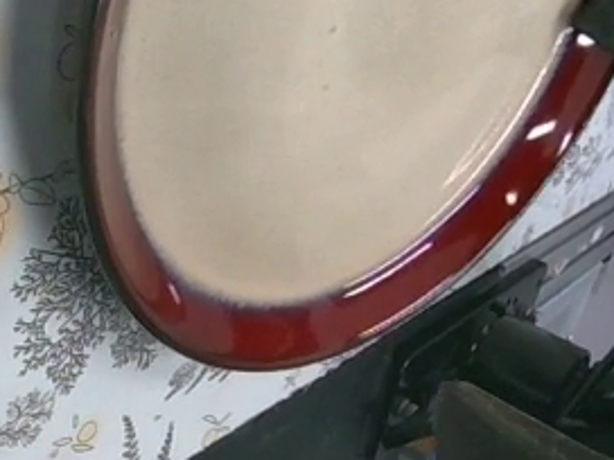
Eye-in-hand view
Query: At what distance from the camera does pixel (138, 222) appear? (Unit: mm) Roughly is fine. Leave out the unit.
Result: 212
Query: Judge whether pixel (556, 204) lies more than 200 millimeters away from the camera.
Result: Yes.
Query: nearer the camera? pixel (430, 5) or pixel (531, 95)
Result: pixel (430, 5)
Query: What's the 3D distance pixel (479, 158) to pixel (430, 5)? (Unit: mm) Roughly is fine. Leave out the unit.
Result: 66
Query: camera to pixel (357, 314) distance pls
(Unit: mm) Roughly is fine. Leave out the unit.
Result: 294
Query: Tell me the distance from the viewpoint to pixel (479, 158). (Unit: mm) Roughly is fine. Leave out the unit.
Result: 313
